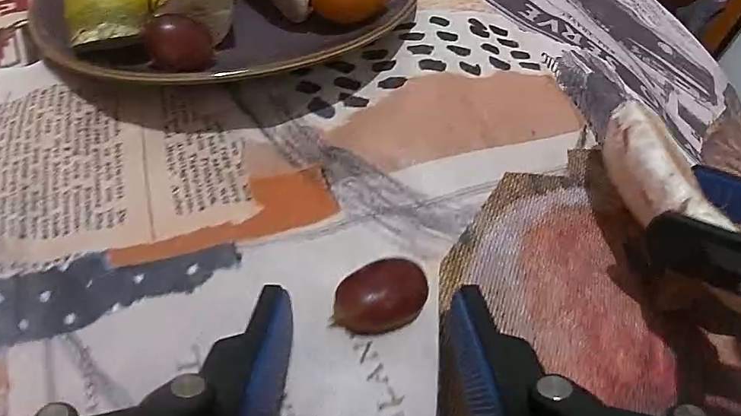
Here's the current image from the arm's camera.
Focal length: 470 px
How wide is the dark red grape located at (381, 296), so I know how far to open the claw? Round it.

3 cm

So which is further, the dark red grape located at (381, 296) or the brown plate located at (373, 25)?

the brown plate

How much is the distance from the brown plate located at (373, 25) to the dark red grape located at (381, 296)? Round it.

11 cm

